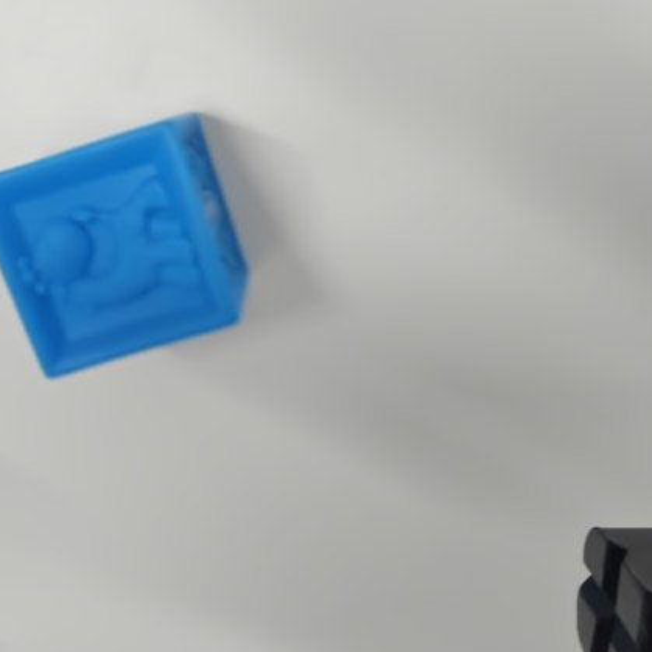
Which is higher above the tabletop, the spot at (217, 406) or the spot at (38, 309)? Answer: The spot at (38, 309)
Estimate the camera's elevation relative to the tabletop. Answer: 9.8 inches
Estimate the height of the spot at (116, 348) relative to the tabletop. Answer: 2.0 inches
